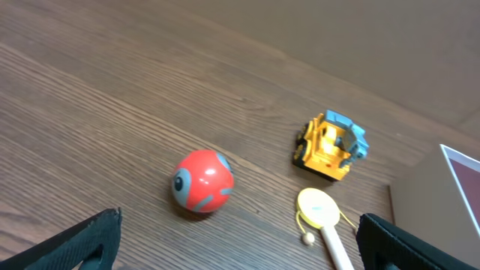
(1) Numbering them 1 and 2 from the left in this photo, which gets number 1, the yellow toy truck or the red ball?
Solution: The red ball
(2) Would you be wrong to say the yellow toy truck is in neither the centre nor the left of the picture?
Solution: No
